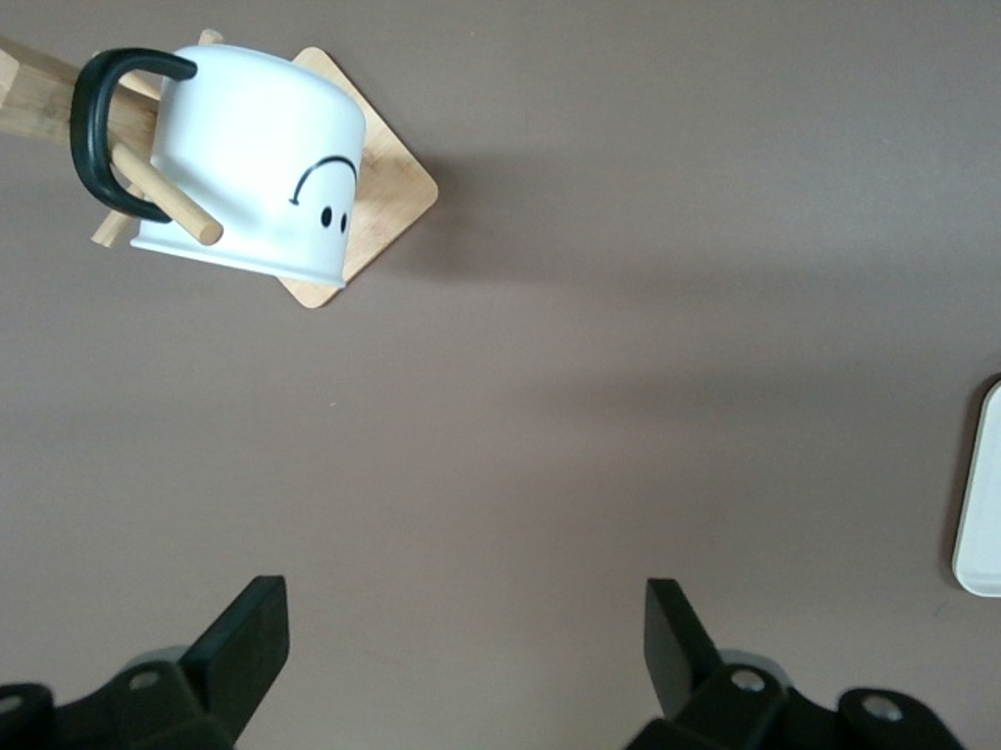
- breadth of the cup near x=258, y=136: 11.6 cm.
